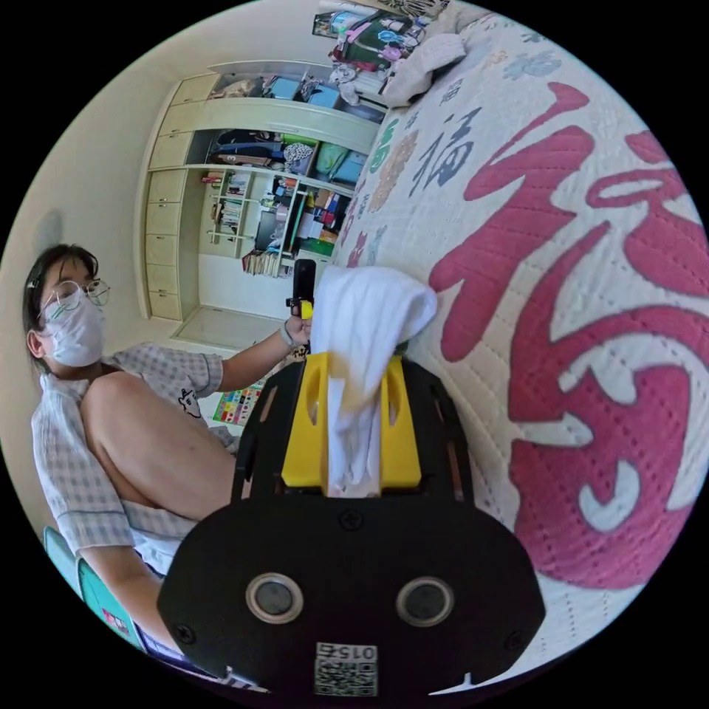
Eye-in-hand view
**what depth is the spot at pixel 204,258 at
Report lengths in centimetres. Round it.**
217 centimetres

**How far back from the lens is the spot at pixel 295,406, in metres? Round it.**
0.08 metres

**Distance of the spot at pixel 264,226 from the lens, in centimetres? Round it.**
196 centimetres

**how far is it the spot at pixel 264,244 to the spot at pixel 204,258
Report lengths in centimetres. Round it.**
97 centimetres

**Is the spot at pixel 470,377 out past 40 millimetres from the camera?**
yep

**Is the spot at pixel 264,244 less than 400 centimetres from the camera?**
yep

